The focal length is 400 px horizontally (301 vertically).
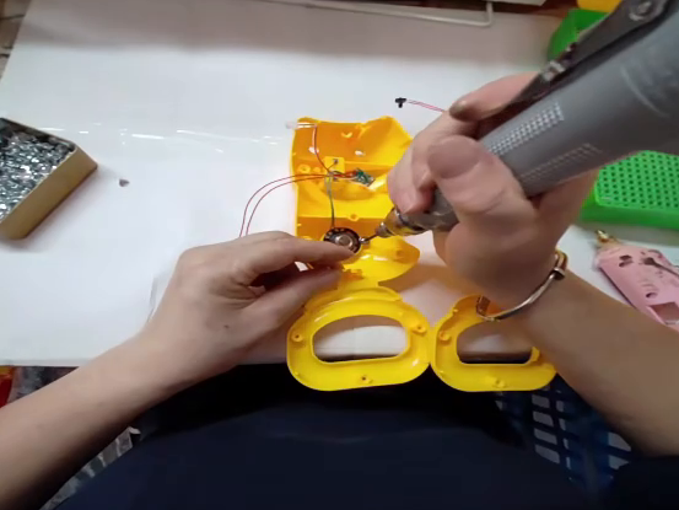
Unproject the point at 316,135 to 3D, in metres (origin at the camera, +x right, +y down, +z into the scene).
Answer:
(-0.014, -0.098, 0.246)

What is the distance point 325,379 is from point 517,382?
119 mm

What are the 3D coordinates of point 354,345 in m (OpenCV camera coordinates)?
(0.009, 0.077, 0.252)

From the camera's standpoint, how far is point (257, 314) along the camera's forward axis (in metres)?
0.195

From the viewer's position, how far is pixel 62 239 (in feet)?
0.840

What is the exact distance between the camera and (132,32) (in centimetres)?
32.1

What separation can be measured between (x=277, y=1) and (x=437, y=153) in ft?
1.149

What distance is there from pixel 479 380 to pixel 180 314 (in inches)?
7.04

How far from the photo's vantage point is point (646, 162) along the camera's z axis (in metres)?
0.318

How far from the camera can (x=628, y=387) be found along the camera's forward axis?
198 mm

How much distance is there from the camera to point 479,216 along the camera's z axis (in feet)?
0.425

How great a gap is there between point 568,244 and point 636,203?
0.068 m

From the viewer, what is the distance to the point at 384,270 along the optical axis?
10.09 inches

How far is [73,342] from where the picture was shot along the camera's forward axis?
233 millimetres

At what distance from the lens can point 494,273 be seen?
0.169 meters

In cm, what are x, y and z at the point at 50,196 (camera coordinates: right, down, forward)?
(-18.7, -5.0, 25.4)
